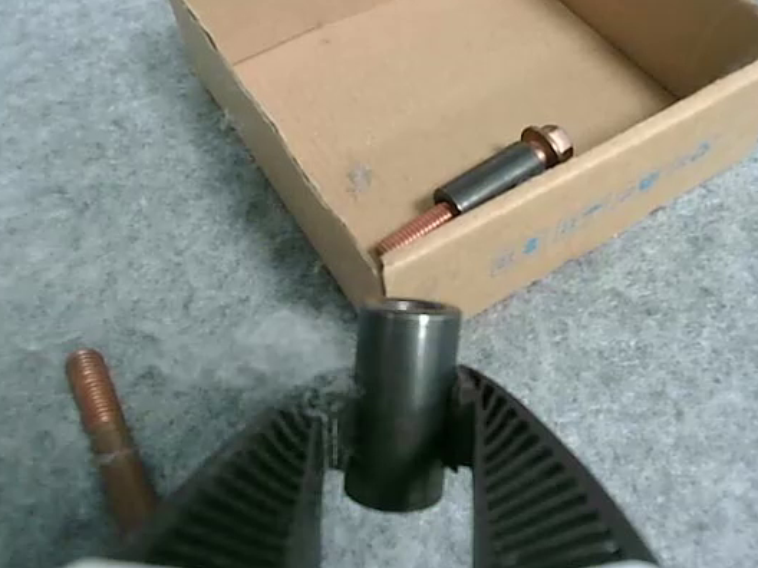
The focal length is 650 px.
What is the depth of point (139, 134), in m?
0.242
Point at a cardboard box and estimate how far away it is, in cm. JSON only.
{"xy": [310, 191], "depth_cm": 17.2}
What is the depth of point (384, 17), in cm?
27.5
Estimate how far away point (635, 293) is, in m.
0.203
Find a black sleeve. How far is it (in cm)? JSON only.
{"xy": [401, 398], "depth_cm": 11.9}
